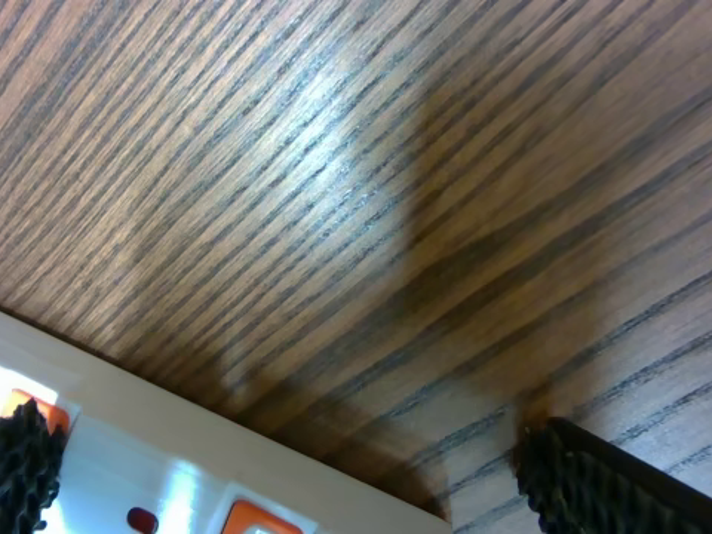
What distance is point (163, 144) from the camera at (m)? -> Maybe 0.097m.
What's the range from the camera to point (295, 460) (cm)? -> It's about 10.5cm away.
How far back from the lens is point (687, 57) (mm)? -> Its depth is about 81mm.
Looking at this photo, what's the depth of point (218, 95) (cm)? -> It's roughly 9.3cm from the lens.
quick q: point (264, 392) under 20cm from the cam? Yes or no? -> Yes
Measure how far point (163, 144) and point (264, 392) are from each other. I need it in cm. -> My estimate is 5.9cm.
